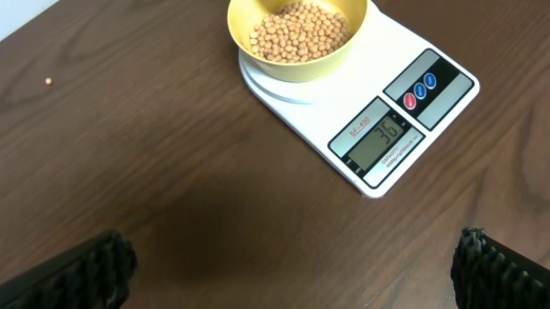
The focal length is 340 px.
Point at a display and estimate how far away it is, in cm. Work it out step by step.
Pixel: (385, 133)
Opposite edges: (356, 162), (396, 123)
Size in the image = sqrt((396 - 356)**2 + (162 - 123)**2) = 56 px
True size ~ 5.0 cm
Depth = focal length * true size / size in the image = 340 * 5.0 / 56 = 30.4 cm
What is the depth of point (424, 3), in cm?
37.9
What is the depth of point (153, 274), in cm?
28.3
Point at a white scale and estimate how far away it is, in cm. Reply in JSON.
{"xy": [370, 114], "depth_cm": 30.3}
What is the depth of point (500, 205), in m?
0.276
